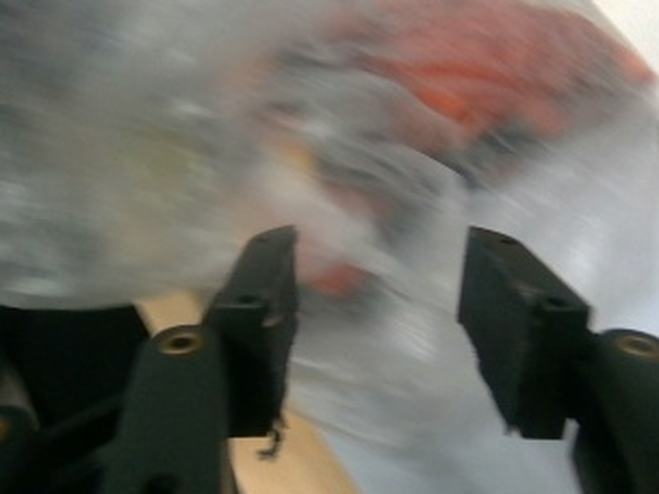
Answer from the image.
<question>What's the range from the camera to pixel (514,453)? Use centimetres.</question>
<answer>It's about 16.1 centimetres away.</answer>
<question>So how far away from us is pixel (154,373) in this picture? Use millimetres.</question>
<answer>About 65 millimetres.</answer>
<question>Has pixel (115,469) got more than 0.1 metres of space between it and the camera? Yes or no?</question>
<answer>No</answer>
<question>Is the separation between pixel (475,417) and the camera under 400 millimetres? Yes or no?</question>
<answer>Yes</answer>
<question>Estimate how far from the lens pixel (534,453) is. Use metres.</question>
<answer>0.159 metres from the camera.</answer>
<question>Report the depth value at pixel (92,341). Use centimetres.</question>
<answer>That's 30.5 centimetres.</answer>
